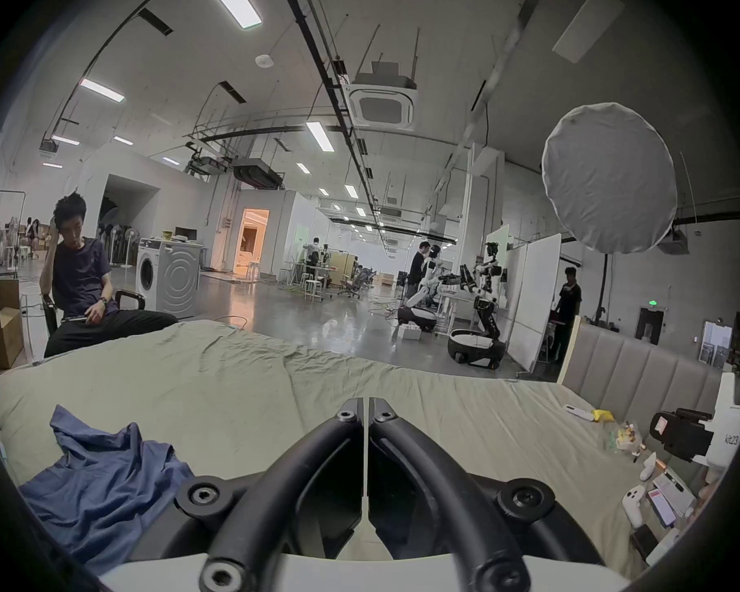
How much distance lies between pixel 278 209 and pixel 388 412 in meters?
7.781

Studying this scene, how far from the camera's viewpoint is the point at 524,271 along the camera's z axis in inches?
120.57

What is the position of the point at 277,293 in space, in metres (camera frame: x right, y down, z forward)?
(-2.182, -0.056, 5.204)

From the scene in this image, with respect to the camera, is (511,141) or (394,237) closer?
(511,141)

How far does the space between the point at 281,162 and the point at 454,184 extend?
562.9 centimetres

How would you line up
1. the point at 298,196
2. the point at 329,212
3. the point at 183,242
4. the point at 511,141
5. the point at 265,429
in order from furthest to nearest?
the point at 329,212
the point at 298,196
the point at 511,141
the point at 183,242
the point at 265,429

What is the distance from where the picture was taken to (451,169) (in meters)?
5.873

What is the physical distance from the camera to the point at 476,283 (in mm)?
2595

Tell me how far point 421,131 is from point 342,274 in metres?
4.777

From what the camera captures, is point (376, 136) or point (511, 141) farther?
point (376, 136)

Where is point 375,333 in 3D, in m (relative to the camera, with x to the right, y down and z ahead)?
(0.087, 0.566, 3.494)

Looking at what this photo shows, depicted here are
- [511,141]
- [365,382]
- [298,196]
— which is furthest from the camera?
[298,196]

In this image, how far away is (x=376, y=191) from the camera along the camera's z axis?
804.1cm

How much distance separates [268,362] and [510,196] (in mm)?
7972

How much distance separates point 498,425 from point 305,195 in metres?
8.558

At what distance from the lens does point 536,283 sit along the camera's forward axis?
2.629m

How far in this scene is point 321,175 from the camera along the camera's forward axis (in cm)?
737.3

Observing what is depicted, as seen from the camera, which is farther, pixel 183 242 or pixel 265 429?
pixel 183 242

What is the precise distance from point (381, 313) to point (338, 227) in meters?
3.747

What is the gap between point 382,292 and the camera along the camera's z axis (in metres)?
7.052

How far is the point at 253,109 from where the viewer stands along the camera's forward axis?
13.784ft

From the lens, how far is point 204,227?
19.708 ft

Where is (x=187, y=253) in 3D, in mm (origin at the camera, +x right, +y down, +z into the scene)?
(-1931, -455, 1940)
